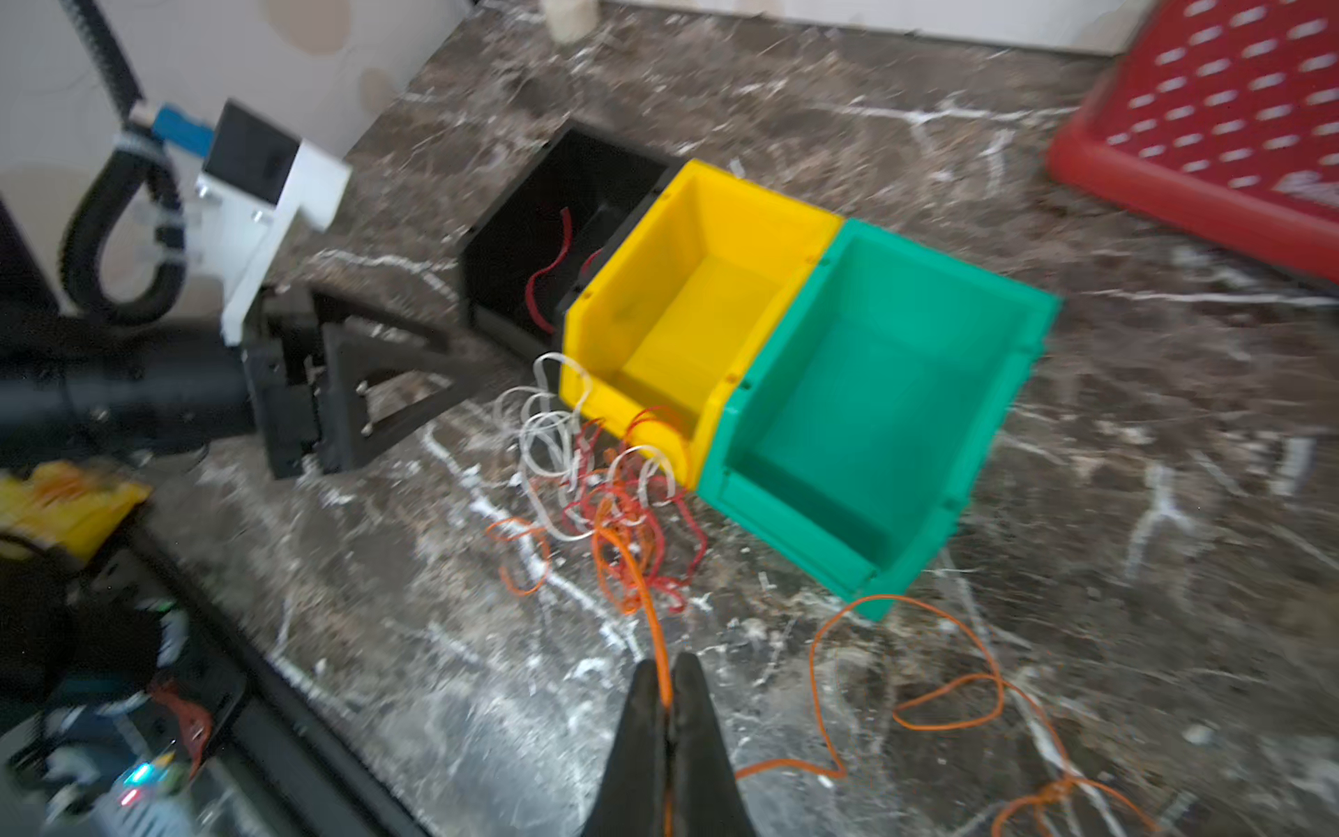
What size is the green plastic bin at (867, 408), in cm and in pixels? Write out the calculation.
Actual span ≈ 18.2 cm
Edges: (793, 561), (945, 255)
Span in the image = sqrt((945 - 793)^2 + (561 - 255)^2) = 342 px
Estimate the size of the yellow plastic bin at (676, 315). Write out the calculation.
Actual span ≈ 18.1 cm
Edges: (613, 432), (752, 183)
Span in the image = sqrt((752 - 613)^2 + (432 - 183)^2) = 285 px
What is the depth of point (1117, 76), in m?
0.296
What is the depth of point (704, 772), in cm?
6.6
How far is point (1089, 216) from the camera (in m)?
0.343
